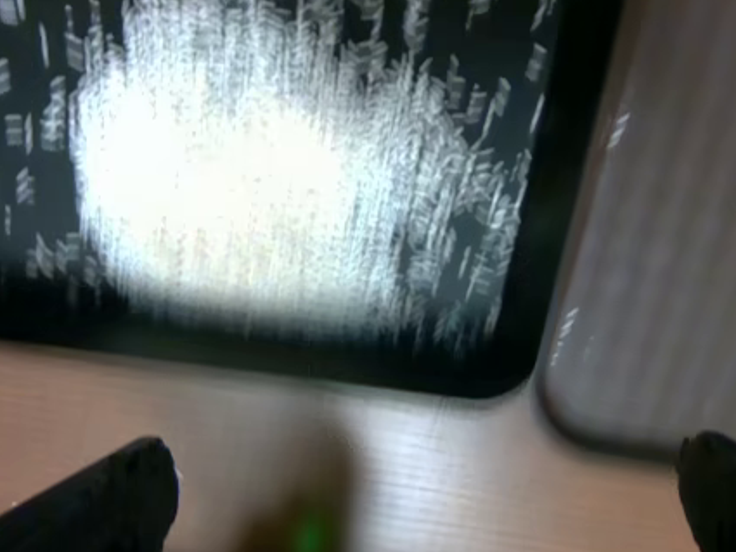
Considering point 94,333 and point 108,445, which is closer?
point 94,333

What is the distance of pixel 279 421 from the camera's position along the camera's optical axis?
28.3 centimetres

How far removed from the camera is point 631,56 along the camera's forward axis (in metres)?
0.226

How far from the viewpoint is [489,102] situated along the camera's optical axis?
234mm

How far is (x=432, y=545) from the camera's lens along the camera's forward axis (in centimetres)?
30.1

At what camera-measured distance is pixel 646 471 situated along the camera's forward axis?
282 mm

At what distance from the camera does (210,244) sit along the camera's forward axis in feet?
0.831

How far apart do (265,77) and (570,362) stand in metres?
0.190

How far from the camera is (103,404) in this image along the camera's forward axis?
283 mm

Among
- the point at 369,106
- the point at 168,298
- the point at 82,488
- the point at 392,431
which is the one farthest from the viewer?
the point at 392,431

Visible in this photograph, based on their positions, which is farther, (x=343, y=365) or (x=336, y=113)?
(x=343, y=365)

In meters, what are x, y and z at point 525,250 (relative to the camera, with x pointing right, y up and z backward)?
(0.072, 0.012, -0.249)

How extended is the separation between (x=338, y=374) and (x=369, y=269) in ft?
0.171

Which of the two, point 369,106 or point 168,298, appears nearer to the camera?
point 369,106

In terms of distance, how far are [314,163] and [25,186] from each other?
0.404ft

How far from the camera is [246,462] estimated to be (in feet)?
0.952

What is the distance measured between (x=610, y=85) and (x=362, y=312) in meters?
0.147

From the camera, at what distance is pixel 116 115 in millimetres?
241

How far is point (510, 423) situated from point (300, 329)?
11.5 centimetres

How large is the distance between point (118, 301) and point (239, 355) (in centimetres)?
5.8

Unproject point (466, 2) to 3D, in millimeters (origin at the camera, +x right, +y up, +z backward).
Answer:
(40, 111, -223)

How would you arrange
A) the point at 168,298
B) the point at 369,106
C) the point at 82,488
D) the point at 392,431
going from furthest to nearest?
the point at 392,431 → the point at 168,298 → the point at 369,106 → the point at 82,488

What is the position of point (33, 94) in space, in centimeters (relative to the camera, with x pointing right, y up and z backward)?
(-13.6, 7.4, -24.1)
